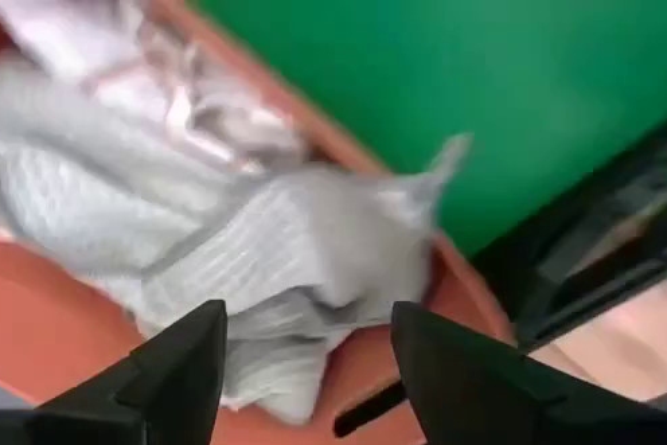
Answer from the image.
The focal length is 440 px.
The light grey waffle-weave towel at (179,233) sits 104mm from the gripper's fingertips.
